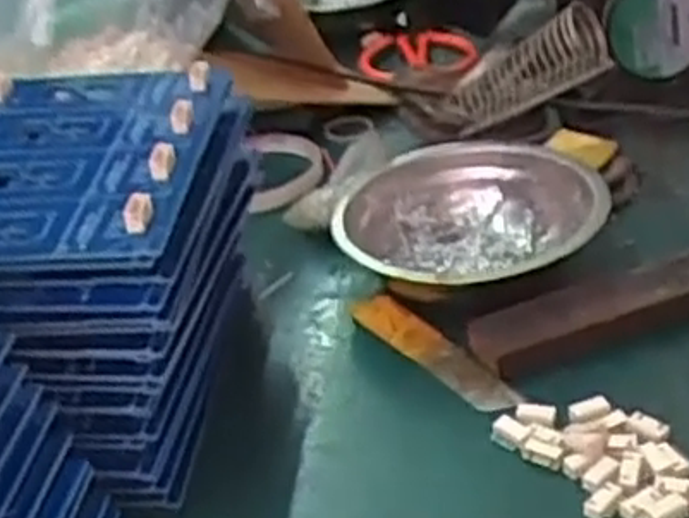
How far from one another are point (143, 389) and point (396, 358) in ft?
0.448

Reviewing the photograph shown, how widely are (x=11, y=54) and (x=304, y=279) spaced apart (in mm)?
244

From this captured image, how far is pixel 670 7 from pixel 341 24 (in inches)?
10.18

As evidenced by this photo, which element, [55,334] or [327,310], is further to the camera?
[327,310]

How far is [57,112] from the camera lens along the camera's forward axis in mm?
490

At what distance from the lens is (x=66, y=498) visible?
367mm

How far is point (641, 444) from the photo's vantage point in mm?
423

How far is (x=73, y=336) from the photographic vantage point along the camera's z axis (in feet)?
1.286

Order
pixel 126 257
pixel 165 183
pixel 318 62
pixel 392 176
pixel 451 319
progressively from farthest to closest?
pixel 318 62 → pixel 392 176 → pixel 451 319 → pixel 165 183 → pixel 126 257

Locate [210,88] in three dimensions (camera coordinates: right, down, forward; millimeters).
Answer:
(-59, -75, 500)

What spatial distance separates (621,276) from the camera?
0.502m

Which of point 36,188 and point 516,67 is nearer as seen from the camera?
point 36,188

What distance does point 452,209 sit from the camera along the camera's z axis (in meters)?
0.575

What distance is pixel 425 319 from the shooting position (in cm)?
50.9

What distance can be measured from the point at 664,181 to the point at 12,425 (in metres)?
0.392

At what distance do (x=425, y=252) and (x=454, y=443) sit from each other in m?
0.135

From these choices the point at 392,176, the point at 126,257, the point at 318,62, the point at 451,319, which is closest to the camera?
the point at 126,257

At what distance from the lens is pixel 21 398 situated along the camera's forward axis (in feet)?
1.185

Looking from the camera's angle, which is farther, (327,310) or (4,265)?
(327,310)

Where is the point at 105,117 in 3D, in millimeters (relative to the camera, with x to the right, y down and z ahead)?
(-99, -59, 478)

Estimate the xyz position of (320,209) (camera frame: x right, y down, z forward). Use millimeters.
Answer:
(-13, -26, 596)

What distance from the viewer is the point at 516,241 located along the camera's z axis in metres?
0.557

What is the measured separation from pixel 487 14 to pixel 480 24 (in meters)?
0.026
